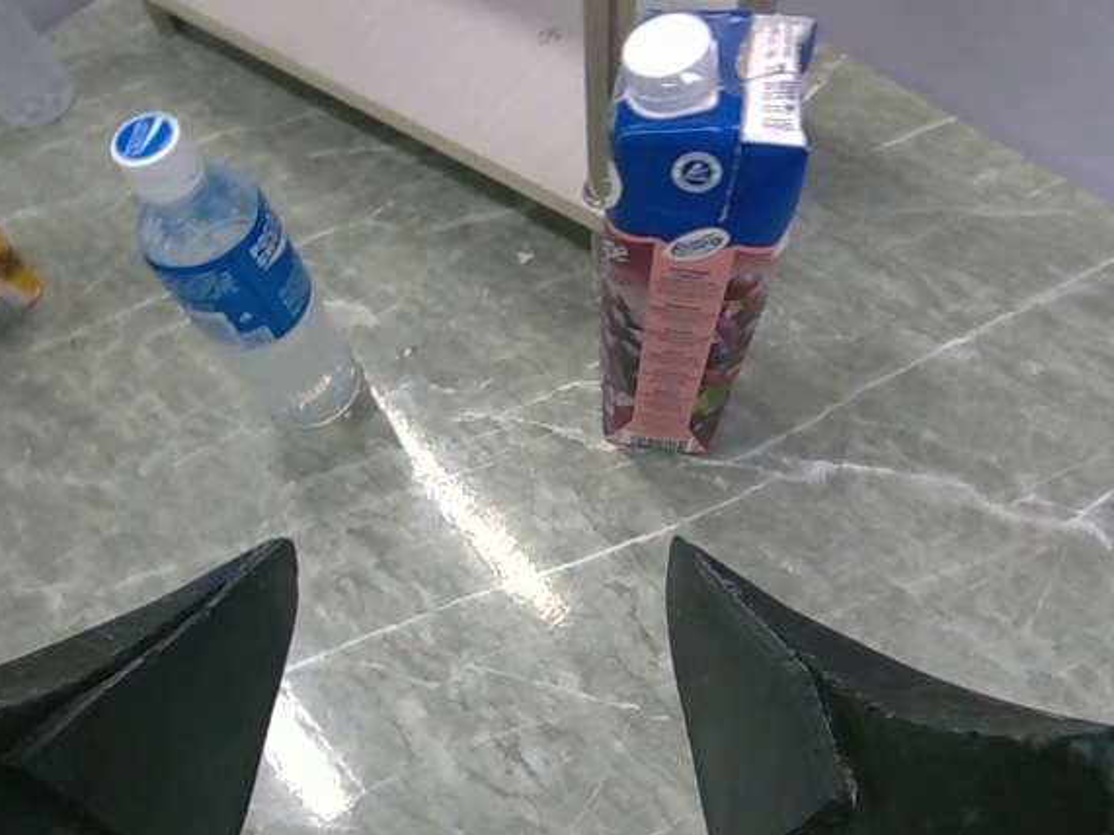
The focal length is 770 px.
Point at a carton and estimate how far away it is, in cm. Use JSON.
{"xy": [709, 137], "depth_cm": 24.9}
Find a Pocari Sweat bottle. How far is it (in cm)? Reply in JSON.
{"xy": [213, 242], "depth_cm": 33.7}
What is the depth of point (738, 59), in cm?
25.5
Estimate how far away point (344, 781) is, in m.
0.398
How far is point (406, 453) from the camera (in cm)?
47.0
